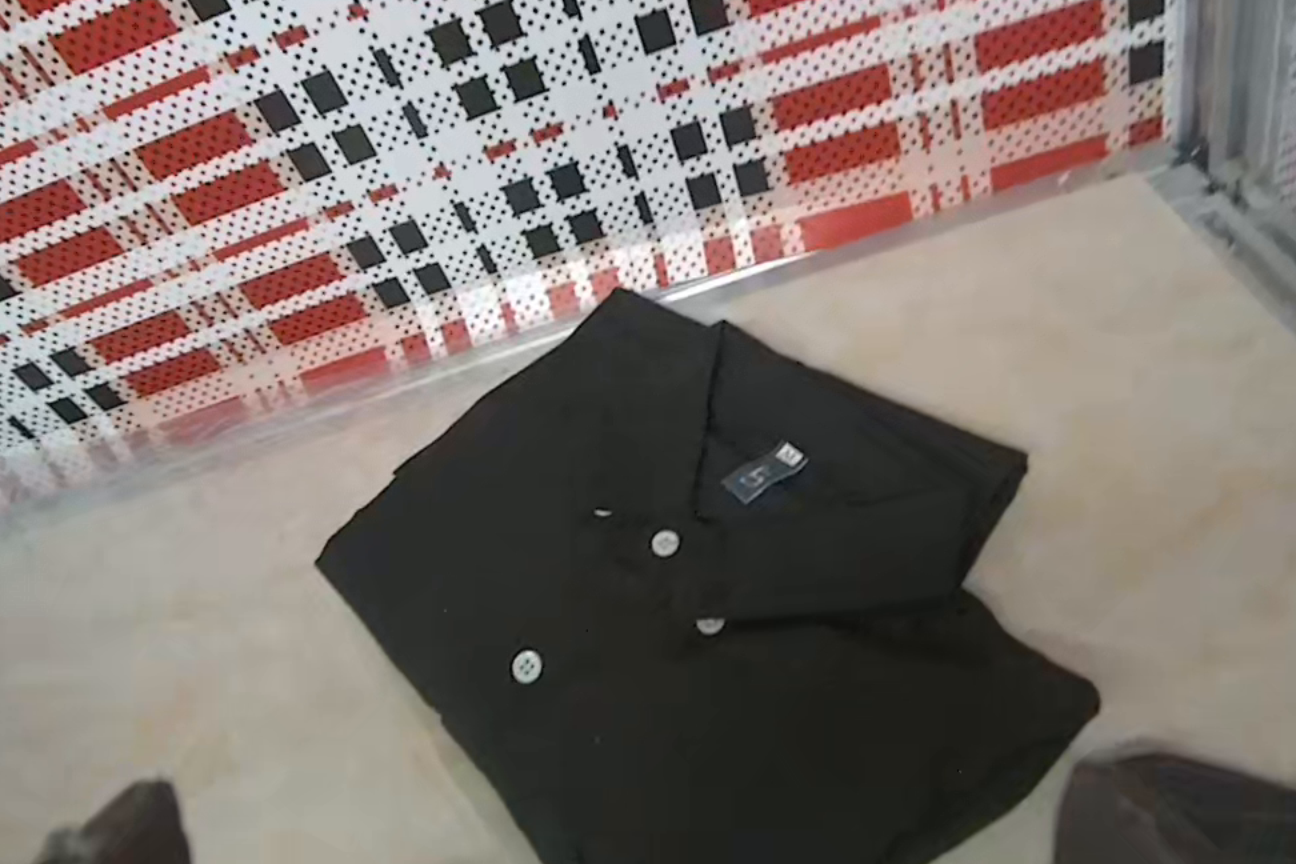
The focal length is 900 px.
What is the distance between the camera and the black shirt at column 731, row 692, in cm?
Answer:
34.9
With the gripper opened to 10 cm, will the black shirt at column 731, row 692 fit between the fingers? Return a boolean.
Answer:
False
